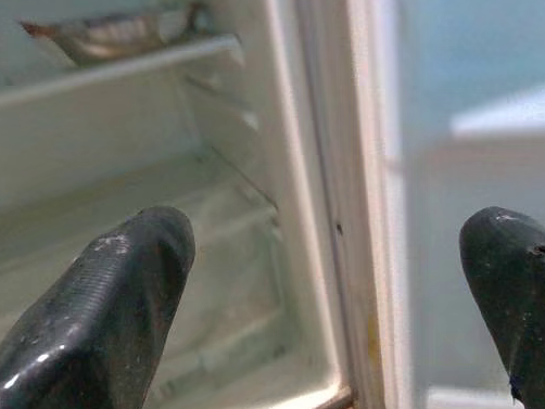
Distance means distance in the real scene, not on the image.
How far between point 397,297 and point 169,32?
28.8 centimetres

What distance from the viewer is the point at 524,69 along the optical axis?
235mm

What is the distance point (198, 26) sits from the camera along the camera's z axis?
0.401 metres

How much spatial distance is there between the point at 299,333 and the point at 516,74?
422 mm

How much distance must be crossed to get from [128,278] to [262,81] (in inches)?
13.19

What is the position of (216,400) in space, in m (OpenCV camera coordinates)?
(-0.067, 0.237, 0.534)

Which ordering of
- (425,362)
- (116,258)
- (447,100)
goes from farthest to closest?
1. (425,362)
2. (447,100)
3. (116,258)

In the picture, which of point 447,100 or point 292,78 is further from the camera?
point 292,78

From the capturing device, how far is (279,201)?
1.500ft

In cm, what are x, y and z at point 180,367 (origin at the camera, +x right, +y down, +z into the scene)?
(-10.6, 18.9, 51.7)

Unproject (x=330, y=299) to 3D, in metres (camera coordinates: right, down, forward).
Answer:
(0.060, 0.098, 0.448)

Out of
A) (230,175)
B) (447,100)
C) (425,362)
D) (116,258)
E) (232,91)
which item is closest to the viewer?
(116,258)

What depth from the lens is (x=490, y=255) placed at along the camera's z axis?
3.35 inches

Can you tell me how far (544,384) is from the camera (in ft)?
0.222

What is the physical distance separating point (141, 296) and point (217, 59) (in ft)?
1.332

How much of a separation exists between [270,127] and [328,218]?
3.88 inches

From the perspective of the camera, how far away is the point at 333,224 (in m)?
0.382

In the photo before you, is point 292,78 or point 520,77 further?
point 292,78

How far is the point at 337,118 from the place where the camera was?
315mm

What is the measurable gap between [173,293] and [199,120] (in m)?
0.563

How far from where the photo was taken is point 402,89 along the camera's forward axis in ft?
0.682

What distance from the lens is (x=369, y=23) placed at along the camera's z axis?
7.87 inches

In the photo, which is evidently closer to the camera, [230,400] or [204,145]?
[230,400]
